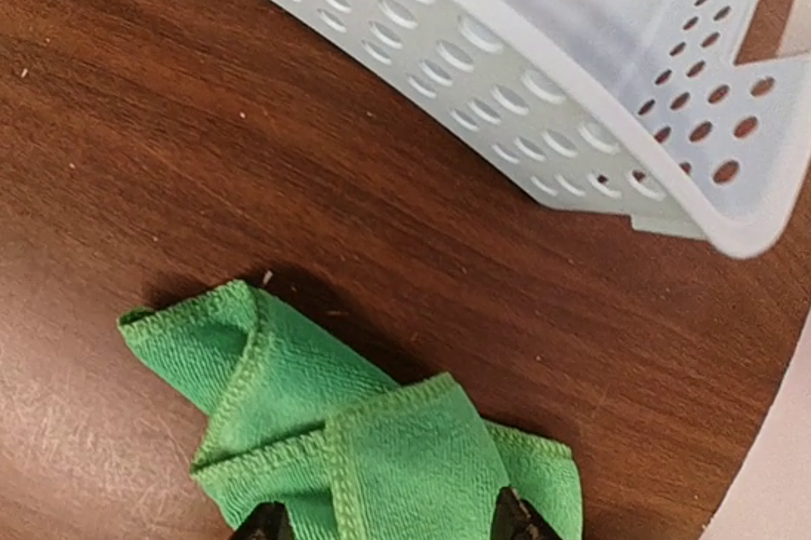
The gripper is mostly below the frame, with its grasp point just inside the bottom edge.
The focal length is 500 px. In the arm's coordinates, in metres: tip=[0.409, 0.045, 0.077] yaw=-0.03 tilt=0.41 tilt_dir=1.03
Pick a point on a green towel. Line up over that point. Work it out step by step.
Green towel: pixel (387, 472)
Spot straight below the gripper: (369, 465)
Gap right in the picture ≈ 0.004 m
Gap up in the picture ≈ -0.004 m
Picture right, in the arm's axes = (cos(yaw), sin(yaw)) = (cos(-0.03), sin(-0.03)) = (1.000, -0.030)
Picture up, in the arm's axes = (-sin(yaw), cos(yaw)) = (0.030, 1.000)
Move = gap right × picture right + gap up × picture up = 0.004 × (1.000, -0.030) + (-0.004) × (0.030, 1.000) = (0.004, -0.004) m
Goal = tip + move = (0.409, 0.045) + (0.004, -0.004) = (0.413, 0.041) m
Distance to move = √(0.004² + (-0.004)²) = 0.006 m
Lined up before moving (within 0.02 m)? 0.006 < 0.02, so yes
